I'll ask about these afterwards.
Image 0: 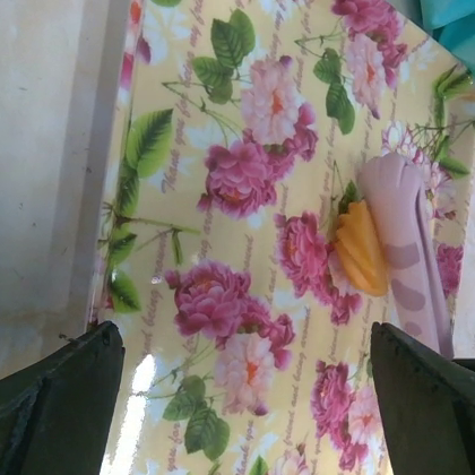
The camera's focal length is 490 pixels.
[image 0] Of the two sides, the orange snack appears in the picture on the right.
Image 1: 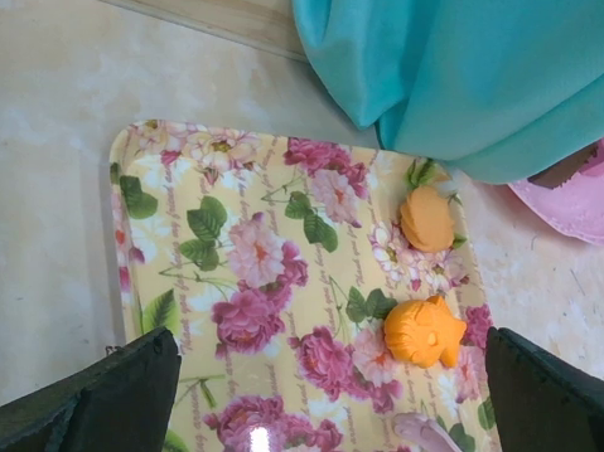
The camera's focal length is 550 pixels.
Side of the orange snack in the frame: right.
